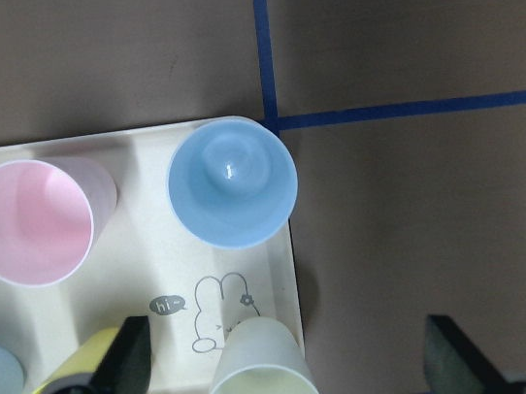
Query: remaining TCP advance to the white cup at x=261, y=360? Measure in inches. Format: JSON
Result: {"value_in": 4.5}
Query: quick one: wrist camera frame, up or down for the fingers to point at the blue cup at x=231, y=173
Format: JSON
Result: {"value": "up"}
Query: Along the approach direction, how far must the gripper still advance to reach the blue cup at x=231, y=173? Measure in inches. Format: JSON
Result: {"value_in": 7.4}
Query: Compute the x-y correction (tool frame, no approach) needed to point the gripper at the white cup at x=261, y=360. Measure in inches. Format: JSON Positive means right and down.
Result: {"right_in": -0.4, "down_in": 3.2}
Query: Would you say the blue cup at x=231, y=173 is left or right of the gripper? Format: JSON
Result: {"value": "left"}
